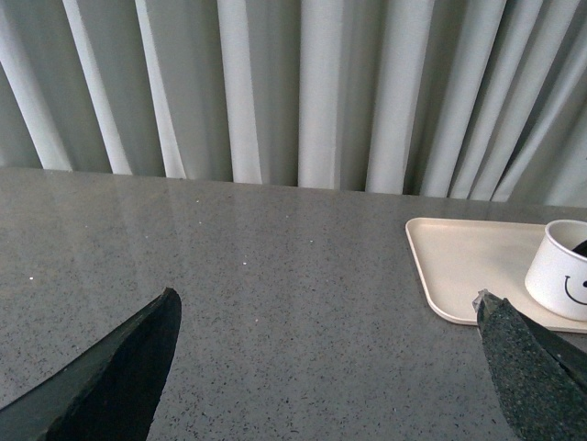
Camera distance of the spot at (x=260, y=88) in centimetres? Just the number. Answer: 61.3
What's the as-the-crow-flies distance from the spot at (x=545, y=209) to the spot at (x=390, y=126) in centimetres? Just the number. Answer: 32.2
I'd like the distance from the camera to the spot at (x=525, y=120). (in centimetres) Just the number. Answer: 58.7
